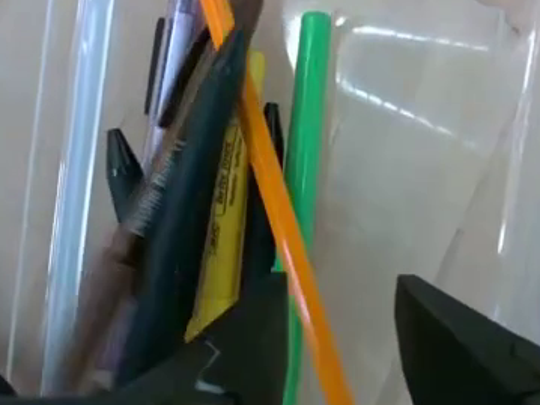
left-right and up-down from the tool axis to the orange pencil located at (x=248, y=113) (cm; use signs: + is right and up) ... [-2.5, 3.3]
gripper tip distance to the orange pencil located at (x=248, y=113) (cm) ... 6.2
